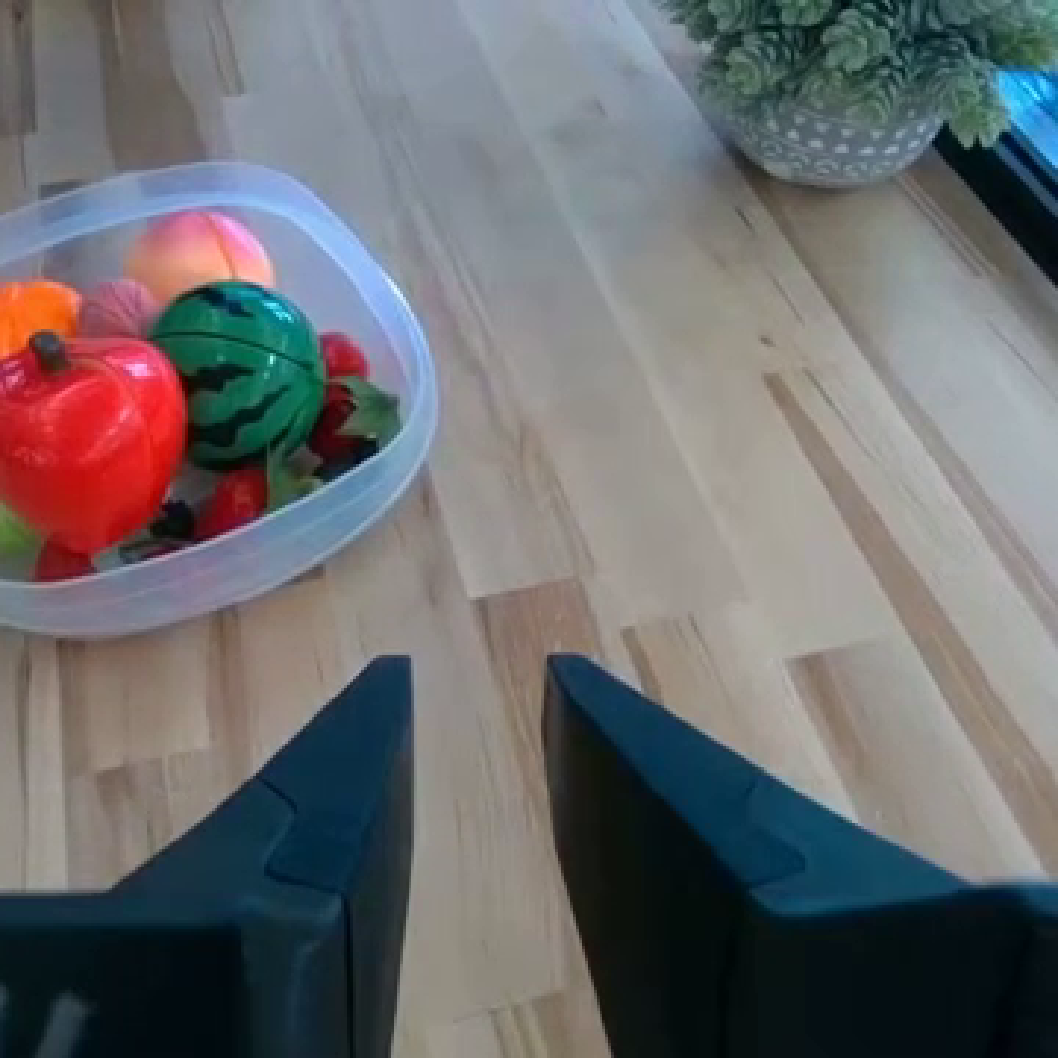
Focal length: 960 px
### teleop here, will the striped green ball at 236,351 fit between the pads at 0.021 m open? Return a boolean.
False

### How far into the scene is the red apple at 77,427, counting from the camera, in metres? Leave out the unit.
0.249

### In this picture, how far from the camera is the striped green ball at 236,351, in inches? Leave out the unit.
11.1

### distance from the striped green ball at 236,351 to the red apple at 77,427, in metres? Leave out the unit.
0.056

